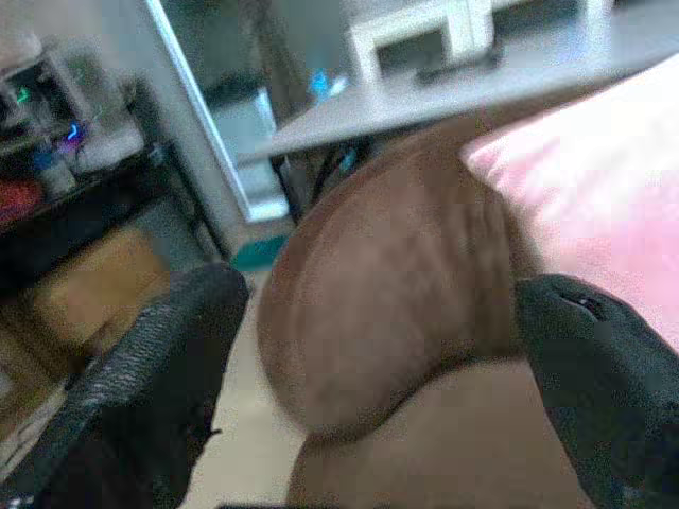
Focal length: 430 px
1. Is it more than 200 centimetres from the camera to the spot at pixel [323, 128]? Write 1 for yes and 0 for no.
0
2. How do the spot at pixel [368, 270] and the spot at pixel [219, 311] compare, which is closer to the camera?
The spot at pixel [219, 311].
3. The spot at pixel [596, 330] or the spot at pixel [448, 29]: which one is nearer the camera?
The spot at pixel [596, 330], I think.
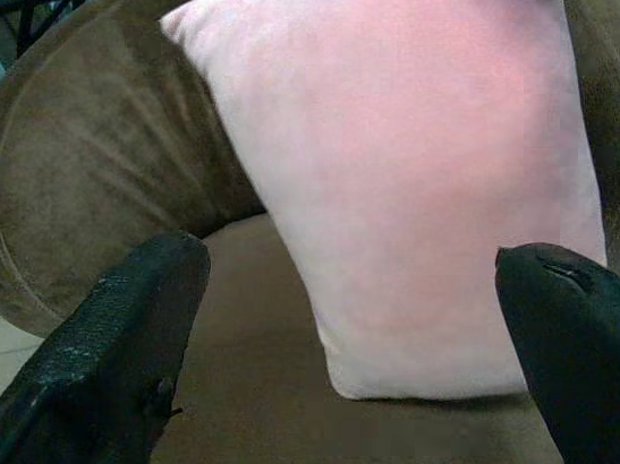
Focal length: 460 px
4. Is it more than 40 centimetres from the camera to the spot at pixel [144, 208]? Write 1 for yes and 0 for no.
1
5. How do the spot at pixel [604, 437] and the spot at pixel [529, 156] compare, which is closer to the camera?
The spot at pixel [604, 437].
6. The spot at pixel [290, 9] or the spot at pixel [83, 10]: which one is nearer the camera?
The spot at pixel [290, 9], I think.
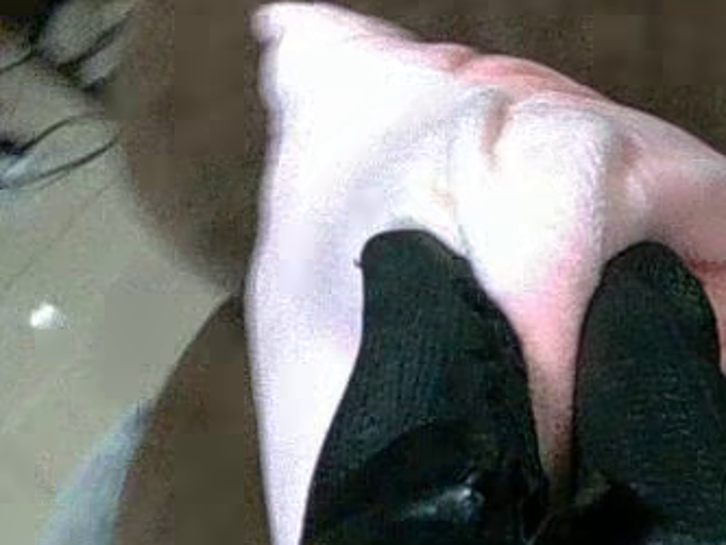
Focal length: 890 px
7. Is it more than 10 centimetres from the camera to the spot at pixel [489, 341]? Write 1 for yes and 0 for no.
0
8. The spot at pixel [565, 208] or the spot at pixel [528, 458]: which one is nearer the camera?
The spot at pixel [528, 458], I think.
